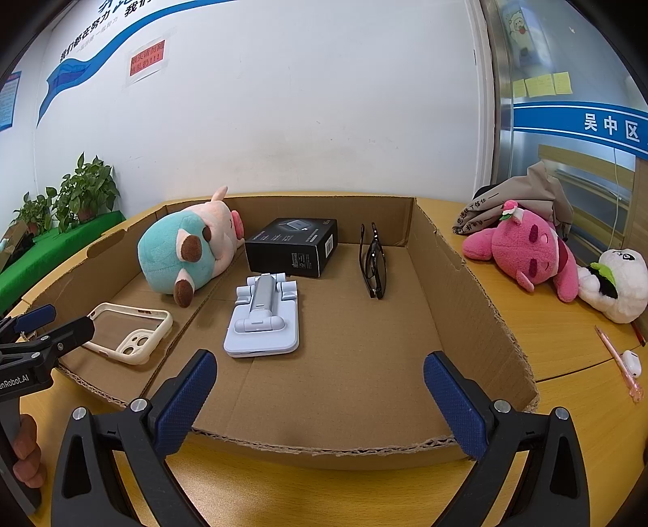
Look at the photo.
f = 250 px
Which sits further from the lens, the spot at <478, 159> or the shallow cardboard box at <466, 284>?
the spot at <478, 159>
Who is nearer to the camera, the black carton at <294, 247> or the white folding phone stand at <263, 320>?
the white folding phone stand
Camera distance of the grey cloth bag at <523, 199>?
approximately 35.0 centimetres
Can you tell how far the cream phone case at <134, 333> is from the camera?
approximately 21.1 centimetres
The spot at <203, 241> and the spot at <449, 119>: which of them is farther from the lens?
the spot at <449, 119>
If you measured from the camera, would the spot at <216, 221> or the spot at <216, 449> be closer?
the spot at <216, 449>
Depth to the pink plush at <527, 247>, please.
approximately 26.8 centimetres
